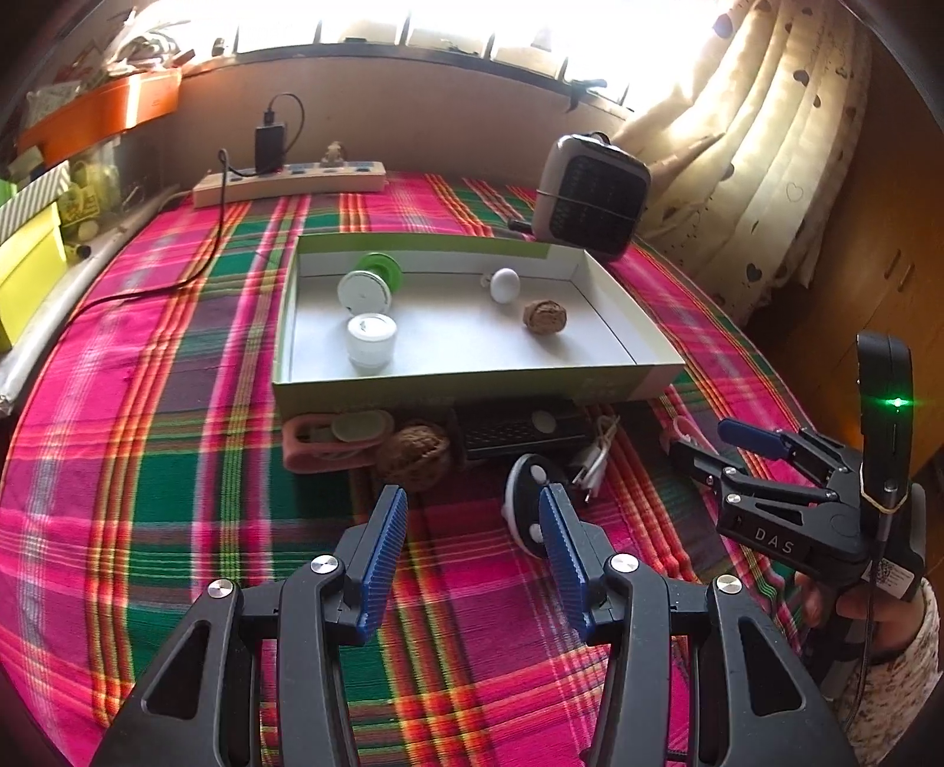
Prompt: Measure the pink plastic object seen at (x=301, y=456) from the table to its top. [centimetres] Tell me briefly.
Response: The pink plastic object seen at (x=301, y=456) stands 2.1 cm high.

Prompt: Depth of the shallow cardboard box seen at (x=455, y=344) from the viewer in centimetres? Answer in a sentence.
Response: In this image, the depth of the shallow cardboard box seen at (x=455, y=344) is roughly 21.9 cm.

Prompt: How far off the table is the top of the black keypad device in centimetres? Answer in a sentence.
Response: Measured up from the table, the highest point of the black keypad device is at 2.2 cm.

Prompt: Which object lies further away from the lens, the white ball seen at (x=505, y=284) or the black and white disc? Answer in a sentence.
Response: When the white ball seen at (x=505, y=284) and the black and white disc are compared by camera distance, the farther is the white ball.

